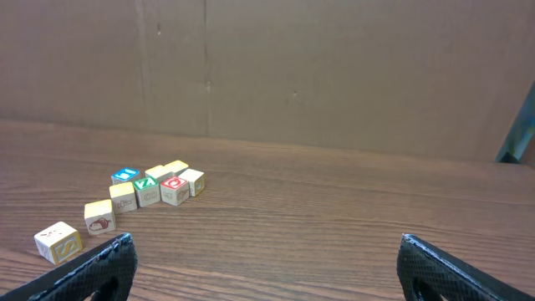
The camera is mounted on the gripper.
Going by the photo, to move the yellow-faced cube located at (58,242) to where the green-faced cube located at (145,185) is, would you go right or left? right
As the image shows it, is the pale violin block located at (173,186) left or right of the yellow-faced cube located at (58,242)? right
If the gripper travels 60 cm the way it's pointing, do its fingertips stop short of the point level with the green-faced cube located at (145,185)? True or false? false
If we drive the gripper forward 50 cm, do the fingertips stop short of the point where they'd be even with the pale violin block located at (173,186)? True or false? false
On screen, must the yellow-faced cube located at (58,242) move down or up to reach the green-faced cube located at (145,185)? up
